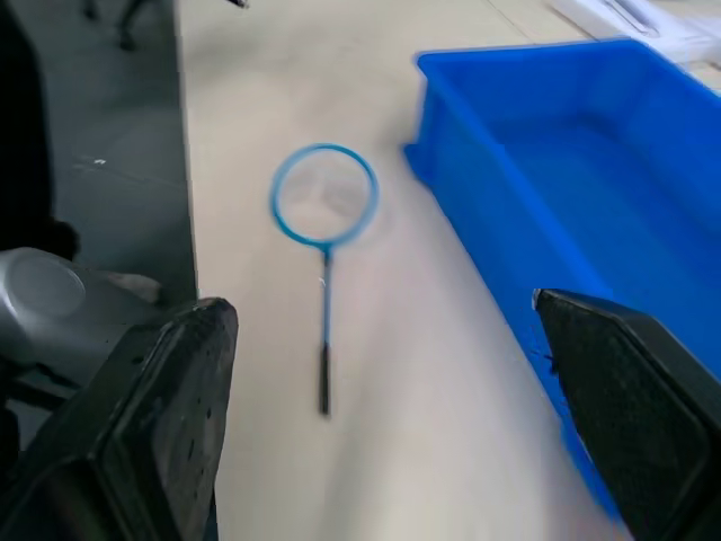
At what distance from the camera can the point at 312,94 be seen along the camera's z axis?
1.261ft

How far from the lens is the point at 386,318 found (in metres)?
0.254

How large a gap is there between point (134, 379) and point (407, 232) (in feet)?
0.800

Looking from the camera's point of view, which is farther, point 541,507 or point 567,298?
point 541,507

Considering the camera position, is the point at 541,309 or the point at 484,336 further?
the point at 484,336

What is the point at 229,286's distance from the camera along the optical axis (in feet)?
0.847

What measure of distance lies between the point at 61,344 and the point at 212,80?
25.2cm

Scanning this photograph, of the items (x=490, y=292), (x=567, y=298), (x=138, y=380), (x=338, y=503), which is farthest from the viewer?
(x=490, y=292)

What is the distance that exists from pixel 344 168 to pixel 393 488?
21.7cm

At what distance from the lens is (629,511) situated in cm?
6.9

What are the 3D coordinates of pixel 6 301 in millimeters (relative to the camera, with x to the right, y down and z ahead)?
(-253, 25, 310)

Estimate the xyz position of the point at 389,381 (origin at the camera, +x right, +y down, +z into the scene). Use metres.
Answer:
(0.015, 0.060, 0.232)

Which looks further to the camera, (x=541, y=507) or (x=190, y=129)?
(x=190, y=129)

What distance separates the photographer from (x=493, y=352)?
24.5cm

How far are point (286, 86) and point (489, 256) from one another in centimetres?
24.2

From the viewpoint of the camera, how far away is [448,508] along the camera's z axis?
198 millimetres

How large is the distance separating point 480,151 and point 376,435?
0.161 m

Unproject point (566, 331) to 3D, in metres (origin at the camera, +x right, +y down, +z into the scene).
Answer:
(0.041, 0.013, 0.088)

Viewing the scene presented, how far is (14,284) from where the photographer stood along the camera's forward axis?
31.7 centimetres

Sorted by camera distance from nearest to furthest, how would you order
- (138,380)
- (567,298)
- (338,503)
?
(138,380) → (567,298) → (338,503)

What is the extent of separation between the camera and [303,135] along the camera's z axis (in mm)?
347

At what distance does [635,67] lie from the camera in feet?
1.114

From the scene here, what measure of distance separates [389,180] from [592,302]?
0.250 meters
